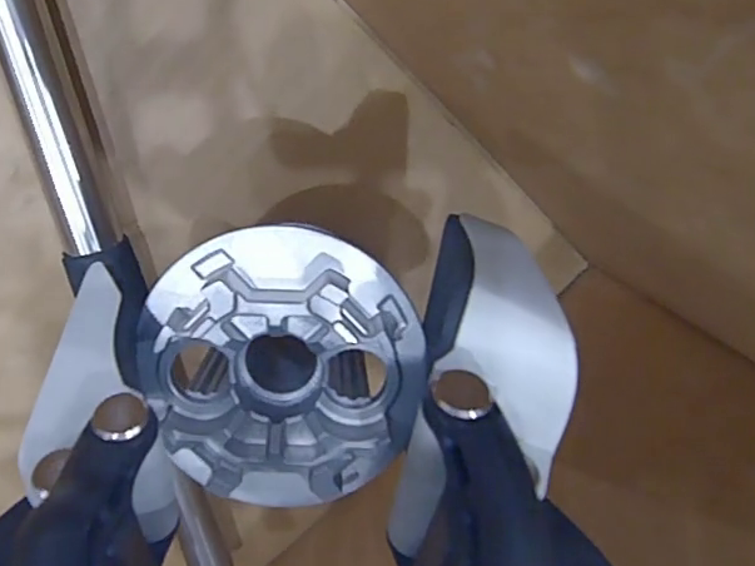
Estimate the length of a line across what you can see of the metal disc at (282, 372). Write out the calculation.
Real size ≈ 5.1 cm
Endpoints: (282, 224), (282, 506)
Apparent size = 506 - 224 = 282 px
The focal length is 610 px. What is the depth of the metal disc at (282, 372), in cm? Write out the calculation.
Distance = focal length · real size / apparent size = 610 · 5.1 / 282 = 11.0 cm
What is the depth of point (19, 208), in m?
0.169
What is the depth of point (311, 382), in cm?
10.5
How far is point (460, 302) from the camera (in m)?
0.094
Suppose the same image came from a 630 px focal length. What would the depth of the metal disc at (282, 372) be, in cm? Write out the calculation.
Distance = focal length · real size / apparent size = 630 · 5.1 / 282 = 11.4 cm
